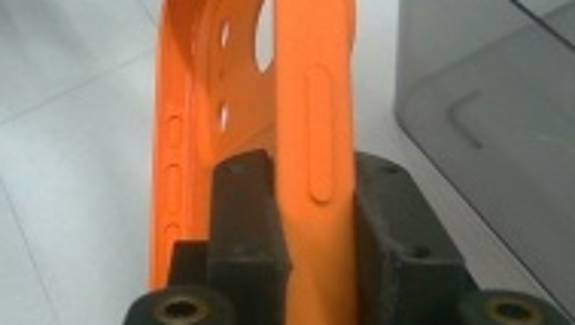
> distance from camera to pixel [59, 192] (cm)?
about 26.4 cm
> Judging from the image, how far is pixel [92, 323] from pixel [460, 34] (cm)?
about 15.6 cm
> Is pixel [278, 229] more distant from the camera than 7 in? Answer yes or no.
no
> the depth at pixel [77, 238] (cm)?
about 25.2 cm
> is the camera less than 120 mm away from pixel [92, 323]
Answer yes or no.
no
